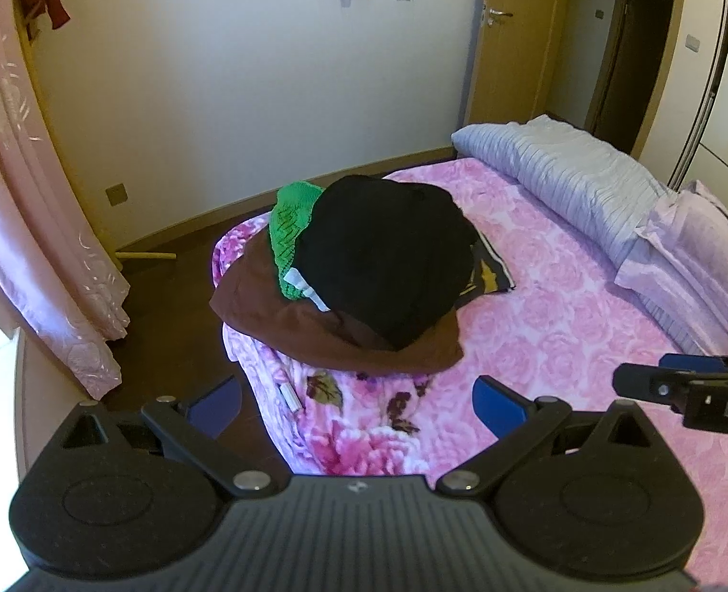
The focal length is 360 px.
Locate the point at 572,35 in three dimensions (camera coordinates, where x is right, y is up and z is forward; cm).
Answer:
(182.7, 226.9, 210.6)

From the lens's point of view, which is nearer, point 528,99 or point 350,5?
point 350,5

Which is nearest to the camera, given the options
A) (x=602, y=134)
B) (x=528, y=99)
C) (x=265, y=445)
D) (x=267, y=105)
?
(x=265, y=445)

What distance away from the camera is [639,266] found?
659 millimetres

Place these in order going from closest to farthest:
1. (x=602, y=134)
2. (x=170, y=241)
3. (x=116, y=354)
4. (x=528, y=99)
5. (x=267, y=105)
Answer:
(x=116, y=354) → (x=267, y=105) → (x=170, y=241) → (x=528, y=99) → (x=602, y=134)

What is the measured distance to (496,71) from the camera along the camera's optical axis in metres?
1.625

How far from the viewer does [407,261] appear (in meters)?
0.583

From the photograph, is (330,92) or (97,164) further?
(330,92)

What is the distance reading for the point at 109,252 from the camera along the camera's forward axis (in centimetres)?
112.2

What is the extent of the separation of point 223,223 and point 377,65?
1051 millimetres

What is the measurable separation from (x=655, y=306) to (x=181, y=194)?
174.6cm

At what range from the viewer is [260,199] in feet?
5.455

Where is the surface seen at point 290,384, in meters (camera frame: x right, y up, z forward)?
(-0.115, -0.138, 0.542)

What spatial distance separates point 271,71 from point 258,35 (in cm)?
17.5

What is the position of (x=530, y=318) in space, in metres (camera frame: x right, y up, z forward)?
(0.335, -0.044, 0.665)

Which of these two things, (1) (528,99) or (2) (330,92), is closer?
(2) (330,92)

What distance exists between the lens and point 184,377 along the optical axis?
1.126 m

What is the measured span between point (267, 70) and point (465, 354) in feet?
4.190

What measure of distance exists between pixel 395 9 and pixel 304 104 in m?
0.607

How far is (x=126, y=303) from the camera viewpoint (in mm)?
1298

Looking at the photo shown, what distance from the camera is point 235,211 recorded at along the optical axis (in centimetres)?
163.2

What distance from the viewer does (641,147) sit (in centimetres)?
152.9

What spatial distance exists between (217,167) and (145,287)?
2.010ft
